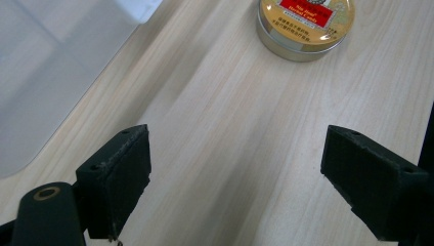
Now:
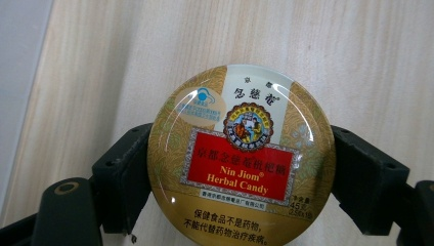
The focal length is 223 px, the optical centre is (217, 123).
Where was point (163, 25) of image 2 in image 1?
out of view
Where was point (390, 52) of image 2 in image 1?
[393, 12]
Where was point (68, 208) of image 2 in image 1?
on the gripper
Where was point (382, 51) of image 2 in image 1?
[388, 10]
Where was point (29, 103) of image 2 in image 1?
out of view
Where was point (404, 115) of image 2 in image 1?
[395, 45]
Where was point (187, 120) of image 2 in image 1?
out of view
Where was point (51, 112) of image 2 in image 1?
out of view
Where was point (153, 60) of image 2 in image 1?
out of view
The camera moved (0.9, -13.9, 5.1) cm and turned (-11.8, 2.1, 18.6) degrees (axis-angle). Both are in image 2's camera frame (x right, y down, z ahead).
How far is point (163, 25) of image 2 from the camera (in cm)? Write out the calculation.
Match in image 1: out of view, so can't triangulate
Estimated depth ≈ 11.8 cm
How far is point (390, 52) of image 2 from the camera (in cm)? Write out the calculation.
Match in image 1: (393, 12)
Lens distortion: small
Without the rotation = (393, 12) rotated by (11.8, -2.1, -18.6) degrees = (350, -108)
Parallax in y = -108 − 52 = -160 px
Pixels from centre = -108 − 123 = -231 px
Depth = (focal length × move down − pixels from centre × move ahead) / parallax = (223 × (-13.9) − (-231) × 5.1) / (-160) = (-3099.7 − (-1178.1)) / (-160) = -1921.6 / (-160) = 12.0 cm
